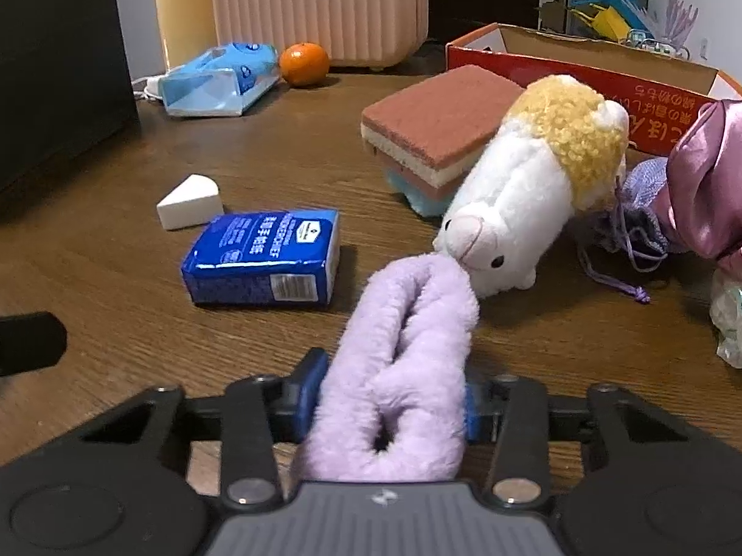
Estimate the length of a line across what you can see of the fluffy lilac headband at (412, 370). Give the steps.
True size ≈ 3.4 cm
Endpoints: (332, 362), (465, 376)
Size in the image = √((465 - 332)² + (376 - 362)²) = 134 px
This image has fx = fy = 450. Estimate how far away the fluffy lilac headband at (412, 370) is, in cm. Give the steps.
Distance = focal length × true size / size in the image = 450 × 3.4 / 134 = 11.4 cm
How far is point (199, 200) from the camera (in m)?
0.276
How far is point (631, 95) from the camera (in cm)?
34.7
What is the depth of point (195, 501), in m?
0.050
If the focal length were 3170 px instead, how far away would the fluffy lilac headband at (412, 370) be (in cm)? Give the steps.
Distance = focal length × true size / size in the image = 3170 × 3.4 / 134 = 80.4 cm
